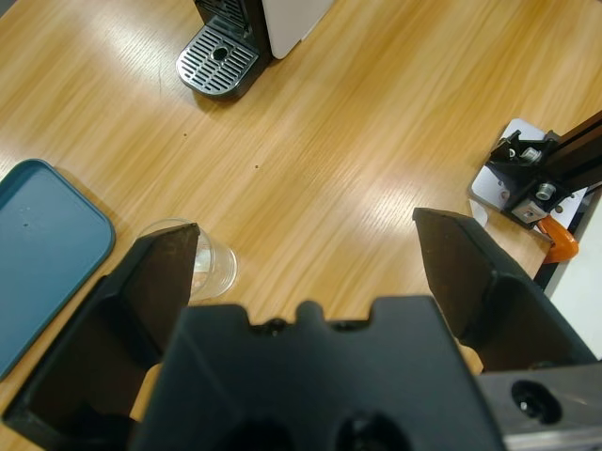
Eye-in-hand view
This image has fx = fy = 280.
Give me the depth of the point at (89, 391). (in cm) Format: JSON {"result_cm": 6.5}
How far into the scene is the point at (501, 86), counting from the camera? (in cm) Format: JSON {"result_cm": 33.3}
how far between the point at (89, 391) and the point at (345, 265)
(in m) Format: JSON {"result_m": 0.258}
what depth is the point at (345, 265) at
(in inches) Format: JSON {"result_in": 12.0}
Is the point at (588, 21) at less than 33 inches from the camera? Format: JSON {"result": true}
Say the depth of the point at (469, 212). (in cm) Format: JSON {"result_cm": 30.9}
